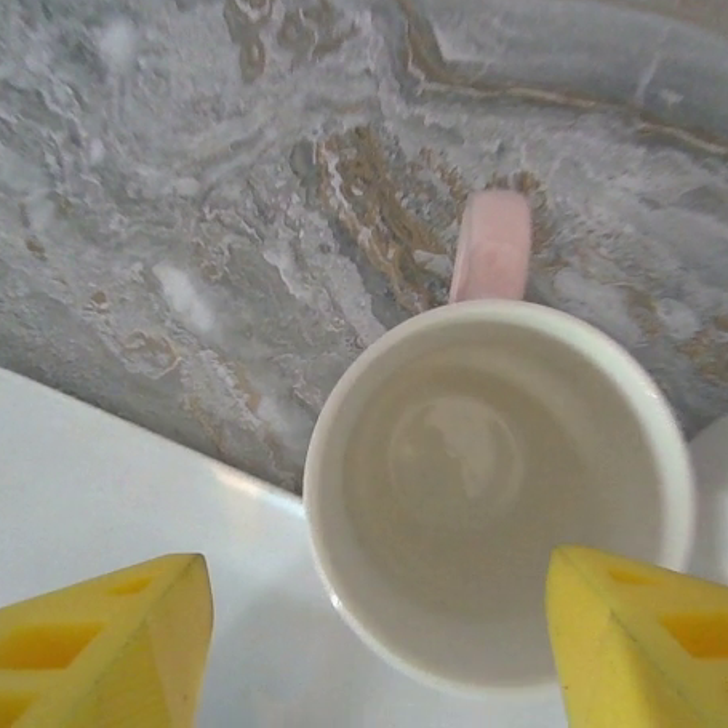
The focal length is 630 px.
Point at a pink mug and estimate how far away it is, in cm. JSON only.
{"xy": [498, 472], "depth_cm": 23.0}
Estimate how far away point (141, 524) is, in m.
0.229
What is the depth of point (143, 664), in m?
0.069
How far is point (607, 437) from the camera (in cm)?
15.2
